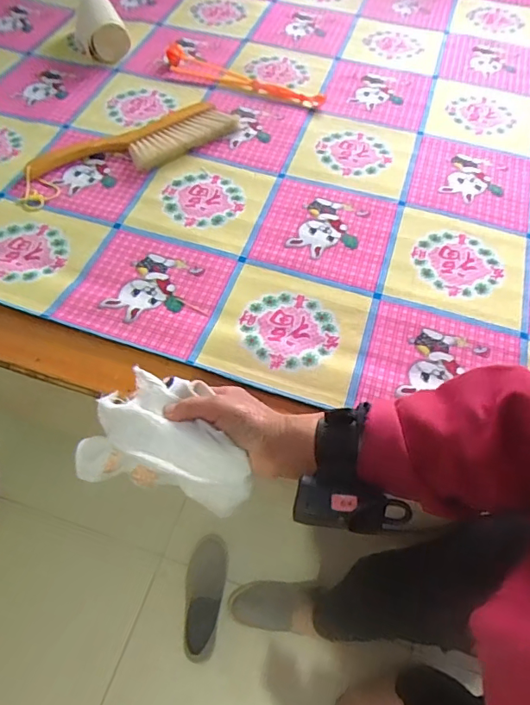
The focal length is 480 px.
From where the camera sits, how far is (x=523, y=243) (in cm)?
80.8

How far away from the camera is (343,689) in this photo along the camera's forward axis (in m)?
0.970

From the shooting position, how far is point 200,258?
769 millimetres

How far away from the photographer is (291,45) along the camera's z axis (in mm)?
1067

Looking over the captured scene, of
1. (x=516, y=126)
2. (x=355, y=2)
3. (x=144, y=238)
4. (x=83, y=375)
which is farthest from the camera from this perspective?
(x=355, y=2)

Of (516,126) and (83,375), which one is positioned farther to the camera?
(516,126)

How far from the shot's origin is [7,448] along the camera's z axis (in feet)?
3.759

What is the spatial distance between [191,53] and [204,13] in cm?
14.3

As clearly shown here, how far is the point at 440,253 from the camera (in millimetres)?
794

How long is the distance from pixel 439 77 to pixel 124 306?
0.826m

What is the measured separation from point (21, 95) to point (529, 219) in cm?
98.0

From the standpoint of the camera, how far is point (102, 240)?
770 mm

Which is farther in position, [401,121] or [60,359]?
[401,121]

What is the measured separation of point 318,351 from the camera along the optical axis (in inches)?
27.27

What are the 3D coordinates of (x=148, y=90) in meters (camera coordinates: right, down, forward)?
(-0.232, -0.525, 0.967)

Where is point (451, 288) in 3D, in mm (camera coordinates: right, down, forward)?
(295, -101, 764)

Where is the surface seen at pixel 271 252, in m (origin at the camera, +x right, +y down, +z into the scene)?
(0.011, -0.163, 0.787)

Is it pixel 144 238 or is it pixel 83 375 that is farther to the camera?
pixel 144 238

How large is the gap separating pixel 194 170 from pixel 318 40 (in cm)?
48.3

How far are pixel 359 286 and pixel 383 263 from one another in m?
0.063

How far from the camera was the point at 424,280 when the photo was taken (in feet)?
2.527

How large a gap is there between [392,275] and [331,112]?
16.39 inches

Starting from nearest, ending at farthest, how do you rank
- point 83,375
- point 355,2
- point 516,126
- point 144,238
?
point 83,375 < point 144,238 < point 516,126 < point 355,2
